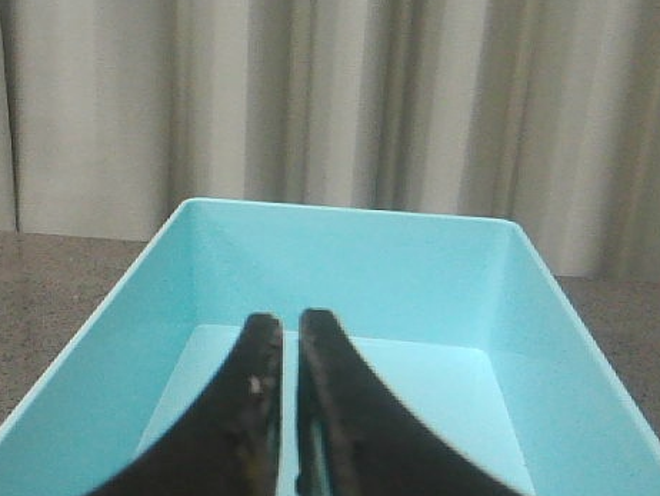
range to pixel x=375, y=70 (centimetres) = 66
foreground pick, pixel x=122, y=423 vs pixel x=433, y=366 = pixel x=122, y=423
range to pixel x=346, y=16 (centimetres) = 65
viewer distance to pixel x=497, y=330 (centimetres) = 51
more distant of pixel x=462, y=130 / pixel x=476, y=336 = pixel x=462, y=130
